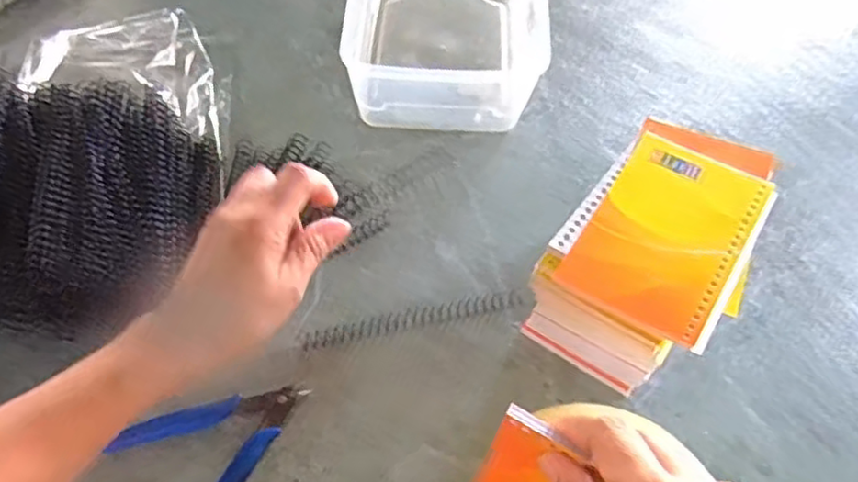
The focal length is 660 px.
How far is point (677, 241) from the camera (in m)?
0.372
